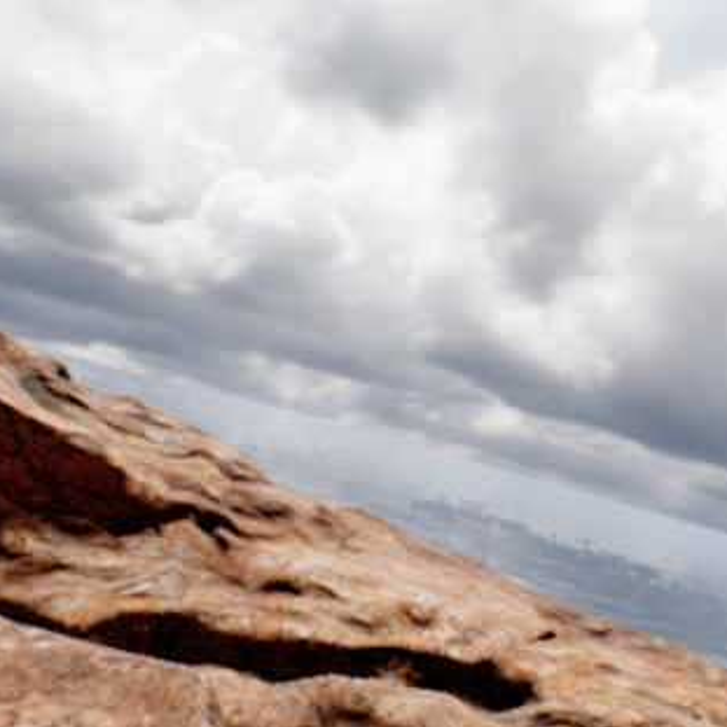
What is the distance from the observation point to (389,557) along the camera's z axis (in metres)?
46.6

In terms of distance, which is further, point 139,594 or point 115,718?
point 139,594

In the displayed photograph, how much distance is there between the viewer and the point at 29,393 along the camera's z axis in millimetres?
48643

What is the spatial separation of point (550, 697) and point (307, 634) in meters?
9.71

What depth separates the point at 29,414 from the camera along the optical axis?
34956mm

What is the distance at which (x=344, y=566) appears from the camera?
41.0m

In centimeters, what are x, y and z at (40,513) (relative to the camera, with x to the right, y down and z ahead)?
(-1348, 603, 3443)

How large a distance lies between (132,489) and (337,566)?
11.1 meters

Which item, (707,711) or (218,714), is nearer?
(218,714)

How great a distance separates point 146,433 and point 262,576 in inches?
793

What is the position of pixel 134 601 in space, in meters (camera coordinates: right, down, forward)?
(-8.49, 8.77, 31.00)

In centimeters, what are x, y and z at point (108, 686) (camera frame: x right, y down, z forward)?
(-565, 714, 1885)

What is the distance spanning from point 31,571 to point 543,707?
2014cm

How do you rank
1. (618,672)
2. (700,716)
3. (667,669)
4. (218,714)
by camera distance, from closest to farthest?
(218,714) < (618,672) < (700,716) < (667,669)

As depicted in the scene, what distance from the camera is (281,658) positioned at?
30015 mm

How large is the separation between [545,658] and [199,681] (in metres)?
17.9

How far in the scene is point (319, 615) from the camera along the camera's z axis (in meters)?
33.0

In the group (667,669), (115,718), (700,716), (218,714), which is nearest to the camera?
(115,718)

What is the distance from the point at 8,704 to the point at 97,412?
37094 millimetres

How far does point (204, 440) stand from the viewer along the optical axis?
193 ft

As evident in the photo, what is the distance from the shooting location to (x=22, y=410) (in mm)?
34720

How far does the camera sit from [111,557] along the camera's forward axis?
113 feet

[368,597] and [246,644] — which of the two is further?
[368,597]
